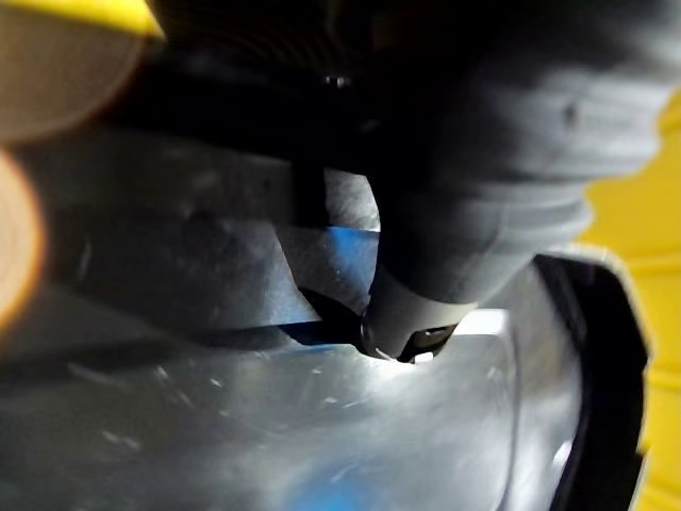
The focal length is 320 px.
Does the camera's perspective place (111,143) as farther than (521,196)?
Yes

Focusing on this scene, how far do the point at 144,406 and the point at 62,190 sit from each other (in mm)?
79

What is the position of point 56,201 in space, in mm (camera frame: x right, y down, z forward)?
(-94, -20, 104)

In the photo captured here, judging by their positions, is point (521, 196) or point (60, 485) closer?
point (521, 196)

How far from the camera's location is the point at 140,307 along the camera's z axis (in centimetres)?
11.7

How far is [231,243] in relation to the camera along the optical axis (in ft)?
0.426

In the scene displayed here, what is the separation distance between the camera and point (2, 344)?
0.099 meters

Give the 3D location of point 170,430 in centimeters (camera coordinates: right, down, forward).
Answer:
(-6.9, 6.4, 12.5)

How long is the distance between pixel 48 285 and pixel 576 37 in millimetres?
153

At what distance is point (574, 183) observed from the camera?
74mm

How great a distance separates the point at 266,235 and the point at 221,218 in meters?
0.019

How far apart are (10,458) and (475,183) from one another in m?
0.161

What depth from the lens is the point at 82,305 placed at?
0.109m

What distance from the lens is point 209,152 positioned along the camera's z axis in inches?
4.87

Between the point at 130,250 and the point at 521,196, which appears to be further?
the point at 130,250

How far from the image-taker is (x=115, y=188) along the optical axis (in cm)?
11.1

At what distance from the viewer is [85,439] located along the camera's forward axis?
110 millimetres

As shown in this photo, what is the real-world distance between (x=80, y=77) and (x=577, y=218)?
19.0 centimetres

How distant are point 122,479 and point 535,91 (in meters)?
0.176

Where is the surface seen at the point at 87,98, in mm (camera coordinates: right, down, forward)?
(-102, -65, 125)

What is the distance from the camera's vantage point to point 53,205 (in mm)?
103
